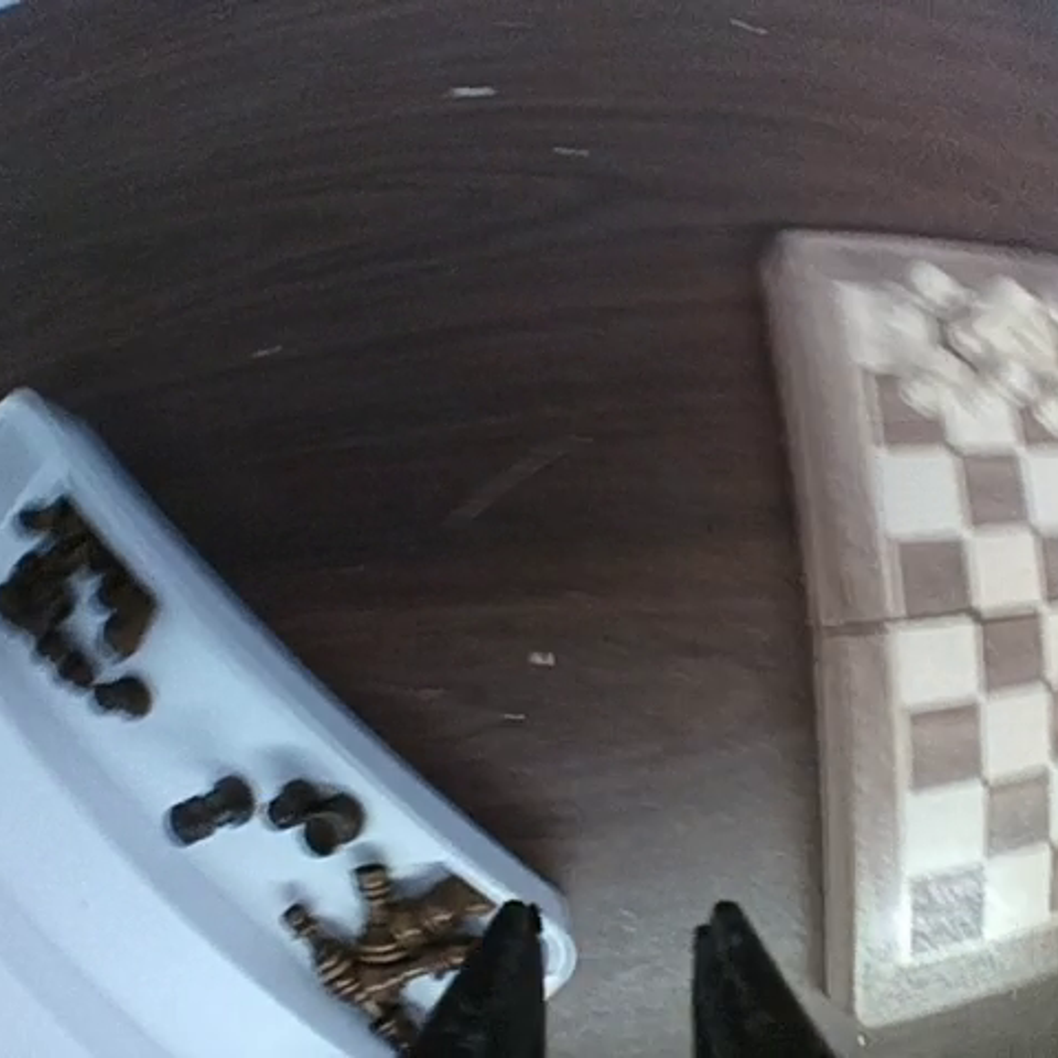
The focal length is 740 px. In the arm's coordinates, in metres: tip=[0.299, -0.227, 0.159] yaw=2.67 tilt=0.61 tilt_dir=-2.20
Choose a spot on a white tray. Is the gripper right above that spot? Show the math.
White tray: pixel (56, 931)
Where the gripper would land: (572, 788)
Gap right in the image: about -0.205 m
Gap up in the image: about -0.075 m
Image right, in the arm's axes = (cos(yaw), sin(yaw)) = (cos(2.67), sin(2.67)) = (-0.891, 0.454)
Image up, in the arm's axes = (-sin(yaw), cos(yaw)) = (-0.454, -0.891)
Move = gap right * image right + gap up * image up = -0.205 * (-0.891, 0.454) + (-0.075) * (-0.454, -0.891) = (0.217, -0.026) m
New position = tip + move = (0.299, -0.227) + (0.217, -0.026) = (0.516, -0.253) m
Length of the move = sqrt(0.217^2 + (-0.026)^2) = 0.219 m
Lined up (within 0.02 m)? 0.219 >= 0.02, so no
